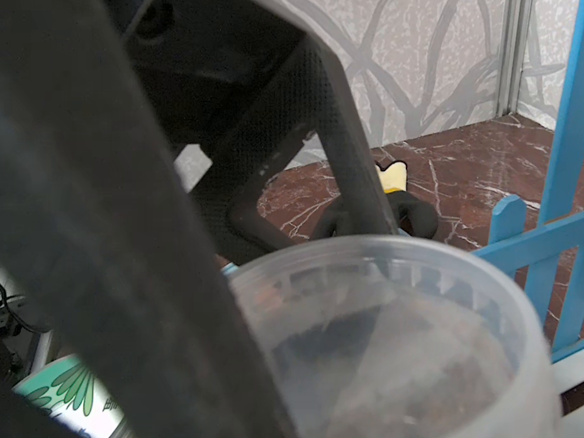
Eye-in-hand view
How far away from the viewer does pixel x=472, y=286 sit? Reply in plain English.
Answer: Roughly 8.4 cm from the viewpoint.
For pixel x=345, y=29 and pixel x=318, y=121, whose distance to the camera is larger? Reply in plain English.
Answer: The more distant is pixel x=345, y=29.
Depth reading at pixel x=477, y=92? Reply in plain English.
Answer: 74.1 cm or so.
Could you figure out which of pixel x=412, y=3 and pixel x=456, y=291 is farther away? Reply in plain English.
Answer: Pixel x=412, y=3 sits farther back.
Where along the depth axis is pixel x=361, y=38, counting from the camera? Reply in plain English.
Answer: I'd estimate 65.0 cm.
